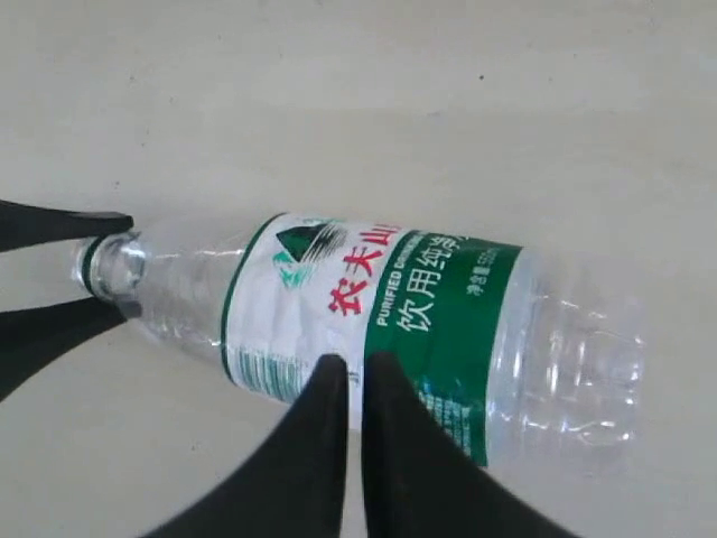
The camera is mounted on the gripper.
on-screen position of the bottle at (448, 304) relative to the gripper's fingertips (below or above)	above
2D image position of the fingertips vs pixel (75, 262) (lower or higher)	lower
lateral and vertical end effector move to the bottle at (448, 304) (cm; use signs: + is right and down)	[2.6, -0.4]
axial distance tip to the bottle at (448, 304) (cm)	3.5
